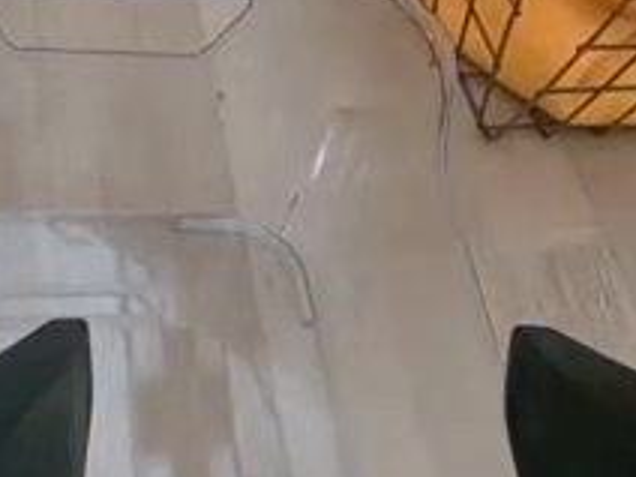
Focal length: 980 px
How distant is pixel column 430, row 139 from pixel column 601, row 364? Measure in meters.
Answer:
They're about 0.291 meters apart.
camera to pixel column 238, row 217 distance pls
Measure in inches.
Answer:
The camera is 13.2 inches from pixel column 238, row 217.
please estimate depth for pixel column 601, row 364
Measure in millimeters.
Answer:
Maybe 95 millimeters.
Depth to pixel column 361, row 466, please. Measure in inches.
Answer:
Close to 11.8 inches.
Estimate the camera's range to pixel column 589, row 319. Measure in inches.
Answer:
Estimated at 14.0 inches.
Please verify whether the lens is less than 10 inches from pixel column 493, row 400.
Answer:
No
